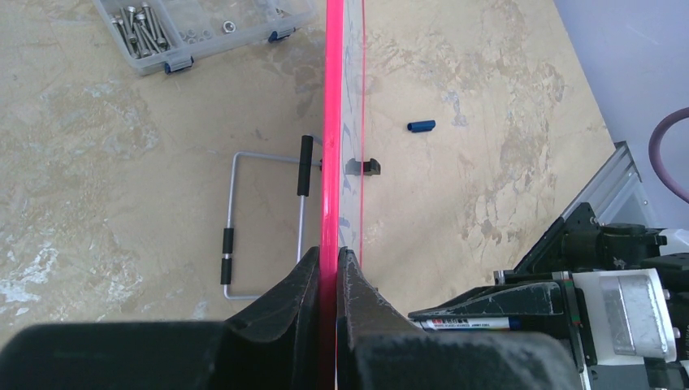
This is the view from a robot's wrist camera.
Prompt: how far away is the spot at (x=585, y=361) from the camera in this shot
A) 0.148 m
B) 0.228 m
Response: B

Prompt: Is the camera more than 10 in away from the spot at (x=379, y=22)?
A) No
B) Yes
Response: B

